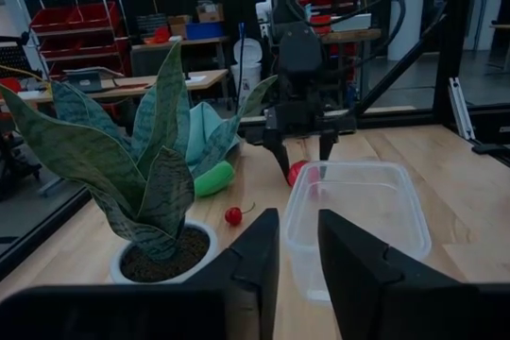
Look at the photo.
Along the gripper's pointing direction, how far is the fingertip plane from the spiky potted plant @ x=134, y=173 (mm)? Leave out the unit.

94

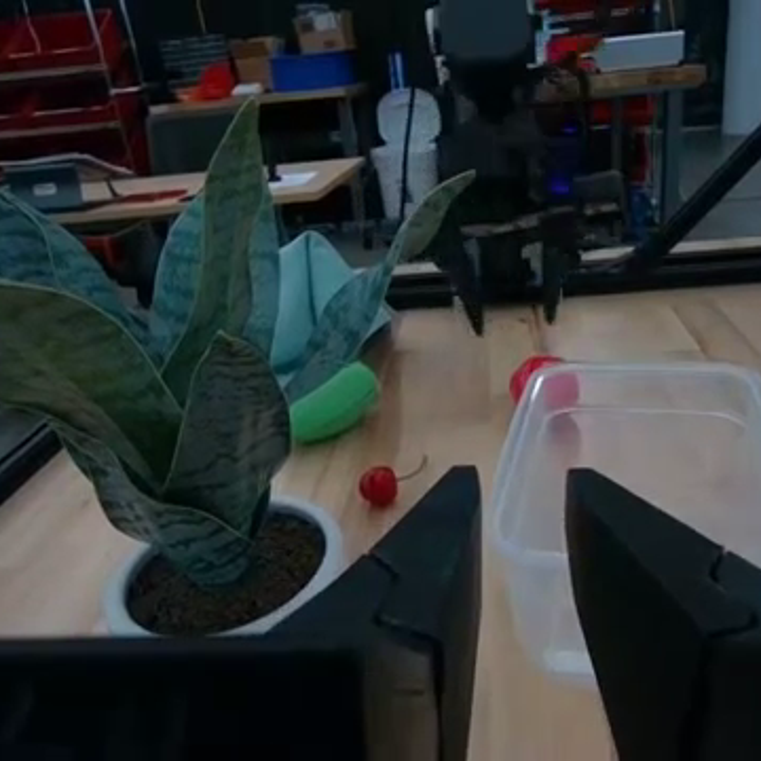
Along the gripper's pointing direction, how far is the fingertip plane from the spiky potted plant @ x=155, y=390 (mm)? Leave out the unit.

93

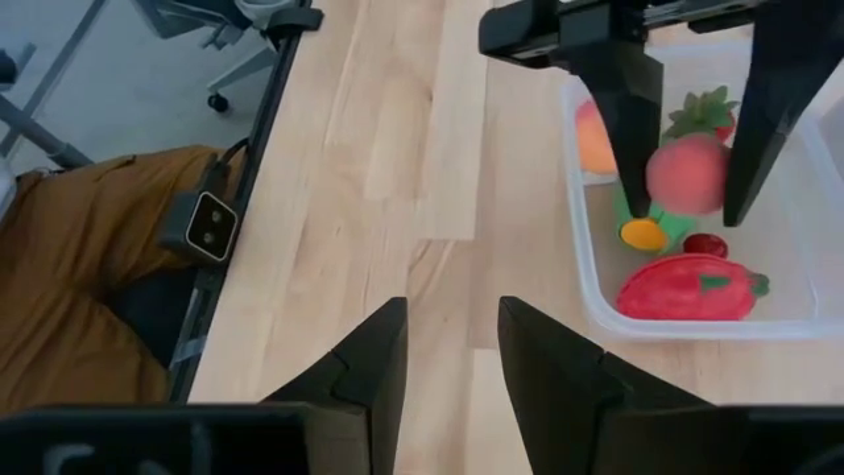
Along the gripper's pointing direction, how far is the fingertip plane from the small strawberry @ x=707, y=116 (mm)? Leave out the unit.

174

